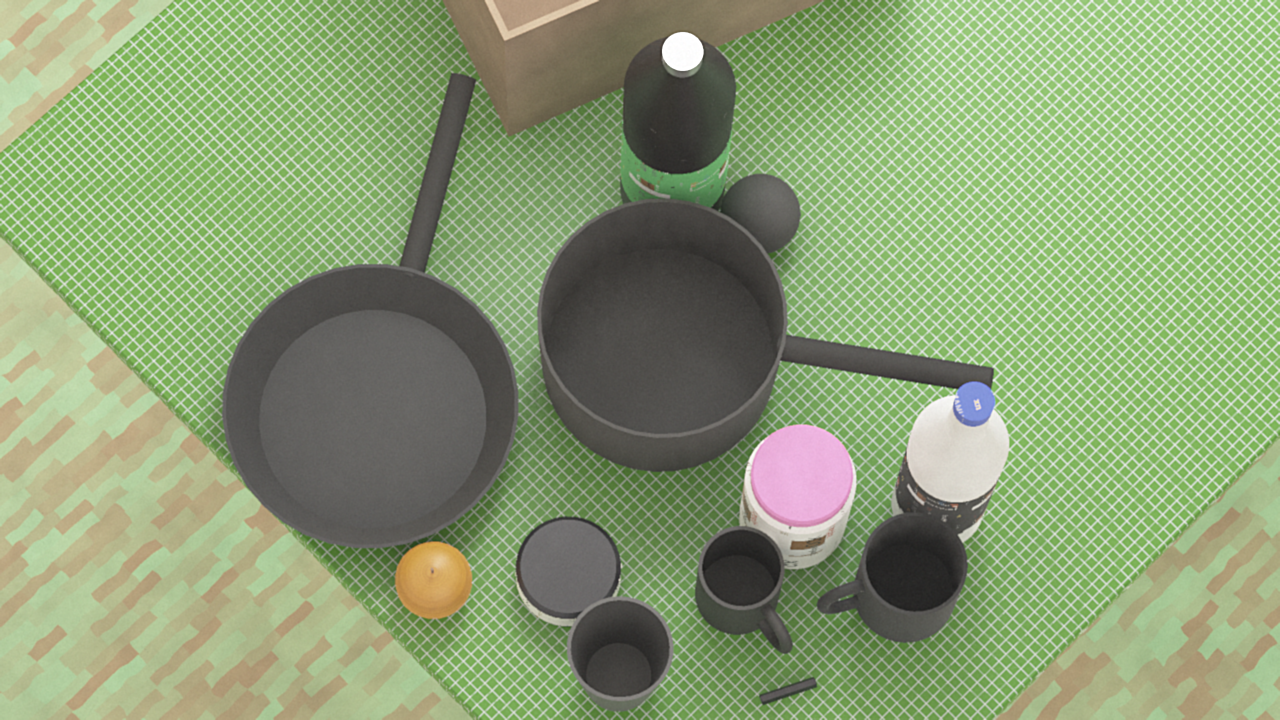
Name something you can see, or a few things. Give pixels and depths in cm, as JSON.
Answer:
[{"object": "pan", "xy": [375, 388], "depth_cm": 318.3}, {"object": "bottle", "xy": [677, 122], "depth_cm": 299.3}]

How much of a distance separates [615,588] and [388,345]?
0.930ft

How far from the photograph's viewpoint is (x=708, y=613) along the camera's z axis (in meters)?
3.104

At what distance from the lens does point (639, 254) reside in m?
3.220

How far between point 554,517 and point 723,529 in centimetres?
16.4

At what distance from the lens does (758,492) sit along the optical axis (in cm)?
302.1

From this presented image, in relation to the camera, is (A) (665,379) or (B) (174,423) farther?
(B) (174,423)

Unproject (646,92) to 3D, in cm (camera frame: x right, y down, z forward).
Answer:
(0.5, -20.6, 299.0)

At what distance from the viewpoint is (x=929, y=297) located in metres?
3.218

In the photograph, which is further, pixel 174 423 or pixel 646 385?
pixel 174 423

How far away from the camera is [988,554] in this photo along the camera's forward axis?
124.25 inches

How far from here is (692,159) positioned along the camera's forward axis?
3051 millimetres

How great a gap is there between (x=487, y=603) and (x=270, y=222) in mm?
373

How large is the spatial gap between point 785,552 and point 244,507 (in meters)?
1.084

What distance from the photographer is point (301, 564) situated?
4025 mm

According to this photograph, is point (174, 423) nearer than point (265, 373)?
No

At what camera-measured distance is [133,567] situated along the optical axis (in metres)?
4.020

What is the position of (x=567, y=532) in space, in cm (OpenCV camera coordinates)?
(-5.8, 13.9, 311.9)
